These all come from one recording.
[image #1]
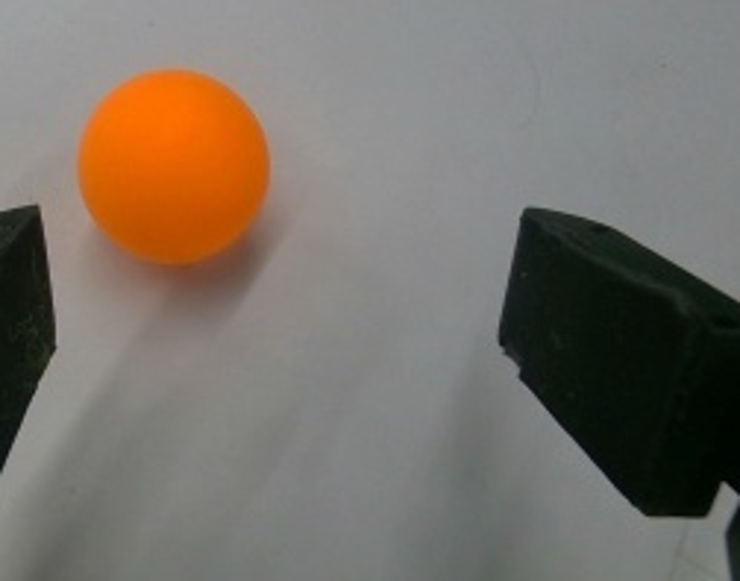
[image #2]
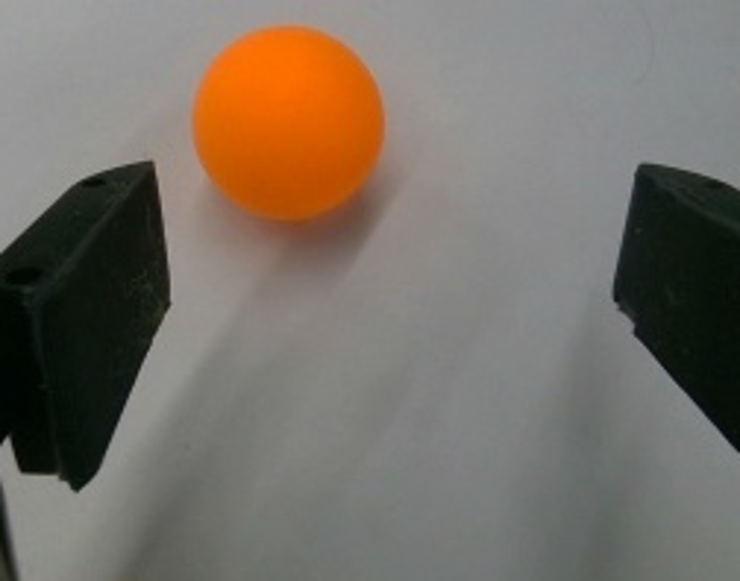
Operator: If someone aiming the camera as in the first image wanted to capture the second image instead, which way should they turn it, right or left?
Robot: left
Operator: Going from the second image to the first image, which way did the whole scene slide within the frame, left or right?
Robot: left
